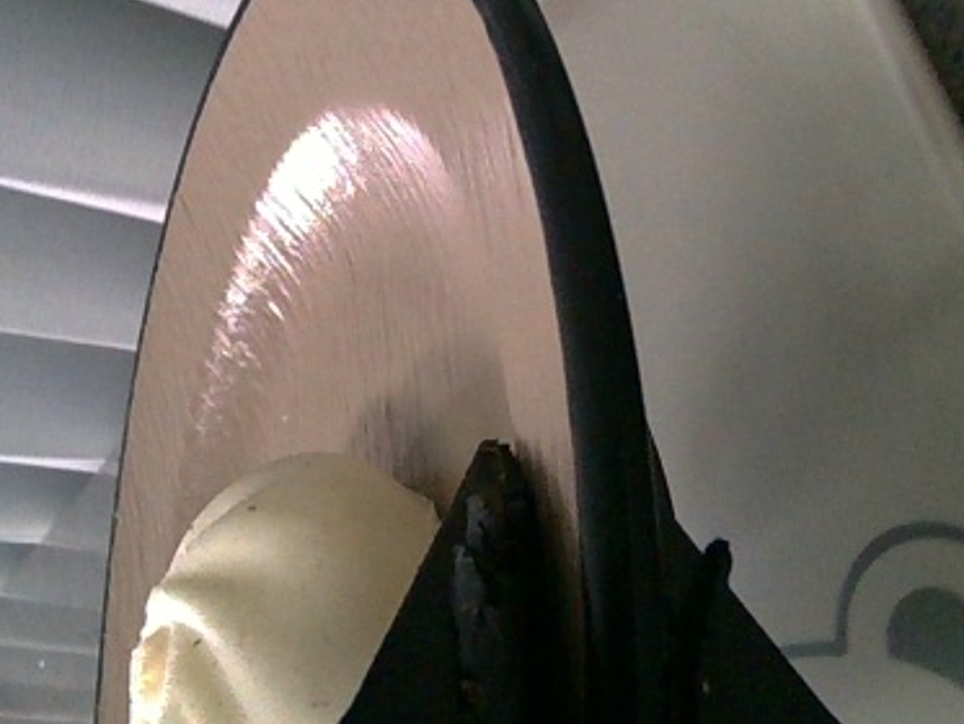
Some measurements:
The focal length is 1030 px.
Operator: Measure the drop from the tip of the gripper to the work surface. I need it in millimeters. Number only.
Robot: 88
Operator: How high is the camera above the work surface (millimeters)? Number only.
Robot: 149
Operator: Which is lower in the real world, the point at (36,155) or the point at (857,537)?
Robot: point at (857,537)
